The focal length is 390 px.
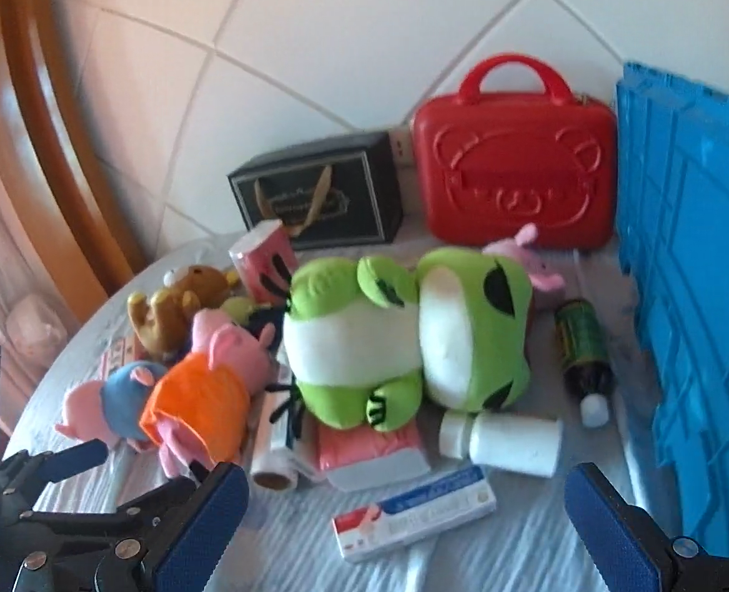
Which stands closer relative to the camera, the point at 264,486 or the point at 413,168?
the point at 264,486

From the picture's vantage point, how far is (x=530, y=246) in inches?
21.30

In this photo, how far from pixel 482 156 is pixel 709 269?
1.239ft

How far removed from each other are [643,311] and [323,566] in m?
0.36

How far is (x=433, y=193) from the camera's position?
0.55 metres

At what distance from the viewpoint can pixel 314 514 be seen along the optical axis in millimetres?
313

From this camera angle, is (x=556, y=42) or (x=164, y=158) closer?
(x=556, y=42)

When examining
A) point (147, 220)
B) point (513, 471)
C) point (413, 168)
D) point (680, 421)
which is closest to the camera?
point (680, 421)

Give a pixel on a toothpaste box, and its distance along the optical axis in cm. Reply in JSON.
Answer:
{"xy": [415, 514], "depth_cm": 26.8}

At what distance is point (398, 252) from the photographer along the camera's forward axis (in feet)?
2.05

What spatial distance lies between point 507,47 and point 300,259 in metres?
0.52

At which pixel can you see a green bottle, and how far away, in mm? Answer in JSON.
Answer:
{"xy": [583, 345], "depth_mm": 333}

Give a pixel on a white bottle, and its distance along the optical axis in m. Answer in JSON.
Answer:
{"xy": [508, 442], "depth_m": 0.274}

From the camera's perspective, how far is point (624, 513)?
0.06 meters

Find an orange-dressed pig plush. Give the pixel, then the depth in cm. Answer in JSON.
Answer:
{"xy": [208, 389], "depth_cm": 35.9}

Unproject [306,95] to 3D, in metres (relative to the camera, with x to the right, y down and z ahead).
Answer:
(-0.116, -0.380, 0.654)

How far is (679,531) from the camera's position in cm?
19.0

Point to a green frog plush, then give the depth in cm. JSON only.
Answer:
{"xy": [408, 333], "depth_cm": 29.0}

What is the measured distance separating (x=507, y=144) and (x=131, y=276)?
97.8cm

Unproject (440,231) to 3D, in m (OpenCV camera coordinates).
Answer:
(0.113, -0.100, 0.579)

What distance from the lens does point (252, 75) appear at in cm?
64.6

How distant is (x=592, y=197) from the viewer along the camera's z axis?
0.45m
